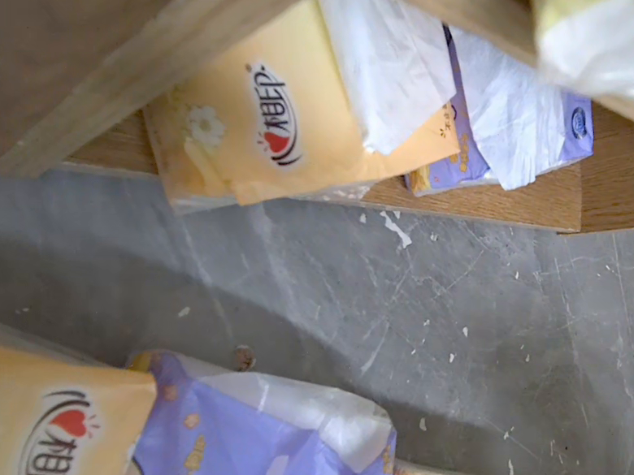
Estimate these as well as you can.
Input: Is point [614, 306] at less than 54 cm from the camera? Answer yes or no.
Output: yes
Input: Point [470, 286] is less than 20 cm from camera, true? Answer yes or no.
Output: no
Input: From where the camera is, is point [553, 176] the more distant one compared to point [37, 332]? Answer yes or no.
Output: yes
